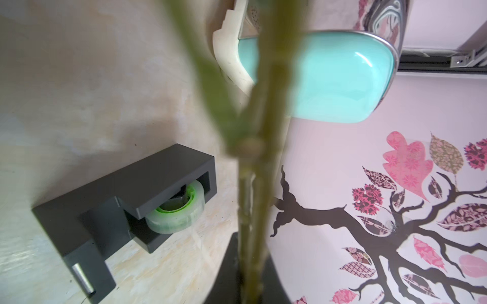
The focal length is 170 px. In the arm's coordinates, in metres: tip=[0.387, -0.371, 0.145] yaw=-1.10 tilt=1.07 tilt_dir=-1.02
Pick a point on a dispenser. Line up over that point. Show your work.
Dispenser: pixel (126, 210)
Spot straight below the gripper: (162, 200)
Gap right in the picture: about -0.016 m
Gap up in the picture: about -0.007 m
Picture right, in the arm's axes = (cos(yaw), sin(yaw)) = (cos(-1.10), sin(-1.10)) = (0.454, -0.891)
Picture up, in the arm's axes = (-sin(yaw), cos(yaw)) = (0.891, 0.454)
Move = gap right * picture right + gap up * picture up = -0.016 * (0.454, -0.891) + (-0.007) * (0.891, 0.454) = (-0.014, 0.011) m
New position = tip + move = (0.387, -0.371) + (-0.014, 0.011) = (0.373, -0.360) m
Distance to move = sqrt((-0.014)^2 + 0.011^2) = 0.018 m
Lined up already (within 0.02 m)? 0.018 < 0.02, so yes
